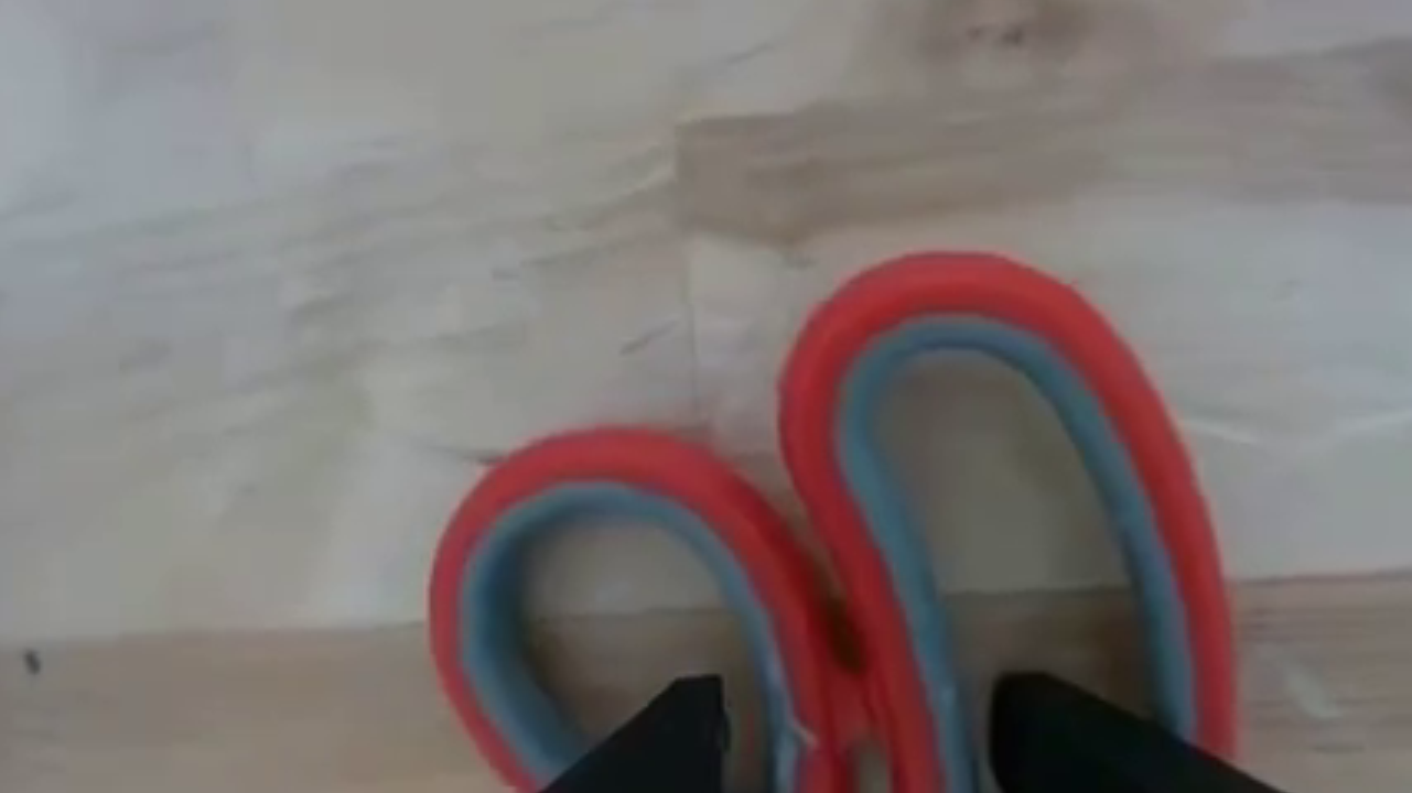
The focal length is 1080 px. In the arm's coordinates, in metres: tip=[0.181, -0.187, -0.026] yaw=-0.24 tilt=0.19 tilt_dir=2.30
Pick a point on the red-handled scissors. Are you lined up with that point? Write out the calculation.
Red-handled scissors: pixel (907, 649)
Going straight down, the gripper lands at: (862, 707)
Offset right in the picture ~ 0.004 m
Offset up in the picture ~ 0.013 m
Picture right, in the arm's axes = (cos(yaw), sin(yaw)) = (cos(-0.24), sin(-0.24)) = (0.971, -0.238)
Picture up, in the arm's axes = (-sin(yaw), cos(yaw)) = (0.238, 0.971)
Move = offset right * picture right + offset up * picture up = 0.004 * (0.971, -0.238) + 0.013 * (0.238, 0.971) = (0.007, 0.012) m
Goal = tip + move = (0.181, -0.187) + (0.007, 0.012) = (0.188, -0.175) m
Length of the move = sqrt(0.007**2 + 0.012**2) = 0.014 m
Lined up (within 0.02 m)? 0.014 < 0.02, so yes
